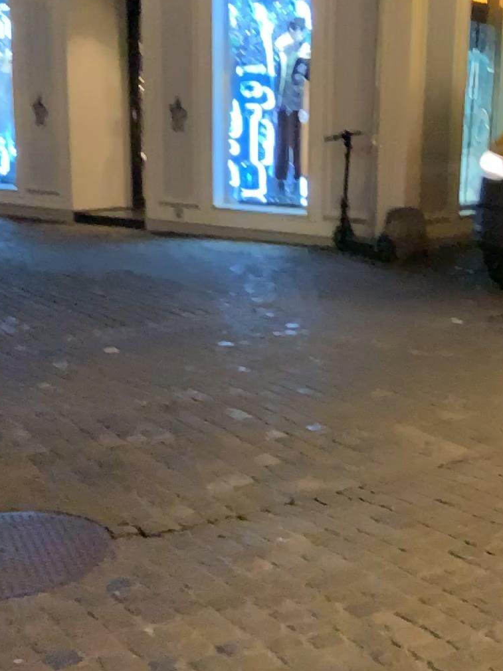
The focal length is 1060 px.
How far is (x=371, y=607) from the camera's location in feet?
9.63

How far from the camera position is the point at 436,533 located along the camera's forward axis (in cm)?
347

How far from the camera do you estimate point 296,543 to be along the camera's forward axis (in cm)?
343

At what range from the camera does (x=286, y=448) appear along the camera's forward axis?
439cm

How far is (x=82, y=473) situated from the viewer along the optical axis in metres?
4.13

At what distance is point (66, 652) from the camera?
108 inches

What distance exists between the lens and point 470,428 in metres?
4.64
